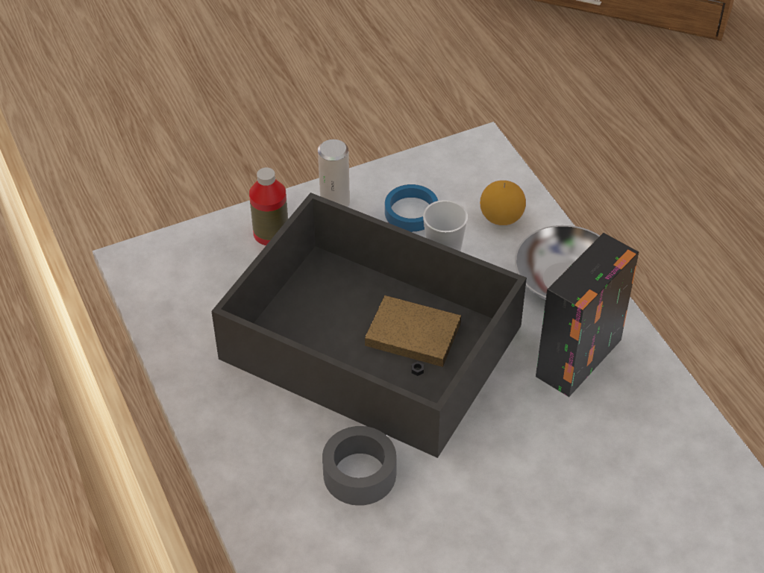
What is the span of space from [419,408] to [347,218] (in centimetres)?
40.9

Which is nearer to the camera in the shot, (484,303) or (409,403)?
(409,403)

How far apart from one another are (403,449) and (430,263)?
12.97 inches

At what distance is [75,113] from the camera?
3743 mm

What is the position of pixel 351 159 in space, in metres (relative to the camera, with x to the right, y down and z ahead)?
(-0.080, -0.336, 3.617)

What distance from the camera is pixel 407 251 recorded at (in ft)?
7.414

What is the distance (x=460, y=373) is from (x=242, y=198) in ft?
5.229

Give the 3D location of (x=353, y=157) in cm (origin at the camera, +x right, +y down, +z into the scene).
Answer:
(-7.6, -34.3, 362.3)

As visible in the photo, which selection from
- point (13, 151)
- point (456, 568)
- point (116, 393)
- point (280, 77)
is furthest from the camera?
point (280, 77)

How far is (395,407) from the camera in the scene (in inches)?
80.68

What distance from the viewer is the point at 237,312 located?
7.186 ft

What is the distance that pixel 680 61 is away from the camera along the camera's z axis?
3.882 meters

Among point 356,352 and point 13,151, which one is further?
point 356,352

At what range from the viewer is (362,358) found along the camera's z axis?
2212mm

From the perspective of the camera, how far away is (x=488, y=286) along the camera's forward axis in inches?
87.29

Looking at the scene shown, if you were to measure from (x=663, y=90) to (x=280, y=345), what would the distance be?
6.714 ft

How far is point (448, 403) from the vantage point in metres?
2.025

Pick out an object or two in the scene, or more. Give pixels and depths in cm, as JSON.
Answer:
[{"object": "box", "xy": [586, 313], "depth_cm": 202.1}]
